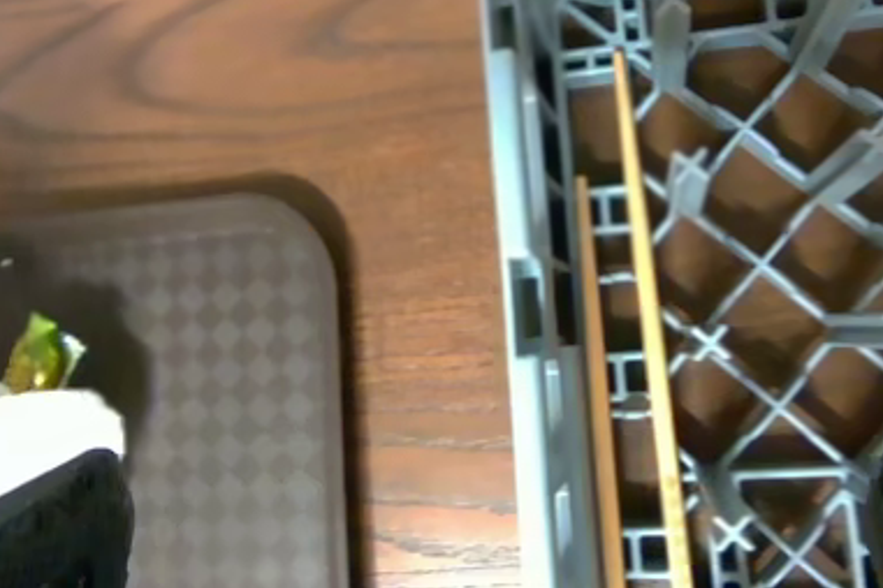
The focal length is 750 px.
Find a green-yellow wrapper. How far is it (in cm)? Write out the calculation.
Pixel: (47, 353)
Edge pixels: (14, 347), (68, 374)
Size in pixels = sqrt((68 - 14)^2 + (374 - 347)^2) = 60 px
Actual size: about 2.8 cm
Depth = focal length * actual size / size in pixels = 750 * 2.8 / 60 = 35.0 cm
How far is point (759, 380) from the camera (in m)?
0.29
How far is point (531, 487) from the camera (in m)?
0.22
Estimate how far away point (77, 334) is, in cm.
36.8
